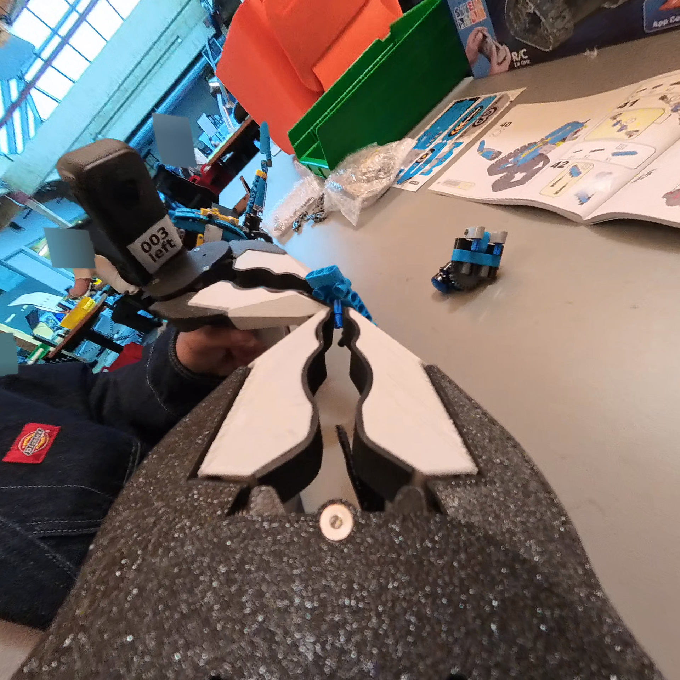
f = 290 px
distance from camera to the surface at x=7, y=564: 6.5 inches
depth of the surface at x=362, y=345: 4.1 inches
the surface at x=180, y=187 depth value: 106.7 inches
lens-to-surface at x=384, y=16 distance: 21.9 inches
